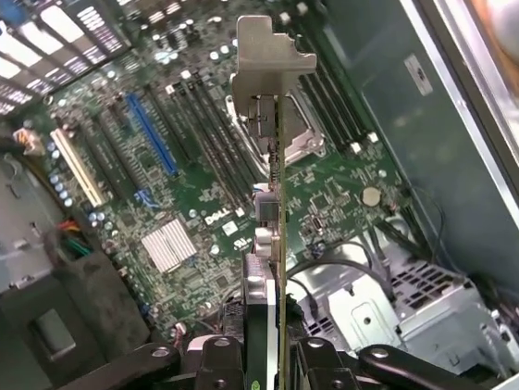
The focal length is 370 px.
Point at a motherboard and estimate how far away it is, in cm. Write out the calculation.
Position in the image: (154, 157)
Edge pixels: (80, 215), (344, 72)
Size in the image = √((344 − 80)² + (215 − 72)²) = 300 px
Physical size ≈ 31.1 cm
Depth = focal length × physical size / size in the image = 370 × 31.1 / 300 = 38.4 cm
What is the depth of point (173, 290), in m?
0.384
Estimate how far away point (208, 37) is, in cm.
37.3
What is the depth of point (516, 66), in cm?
39.6
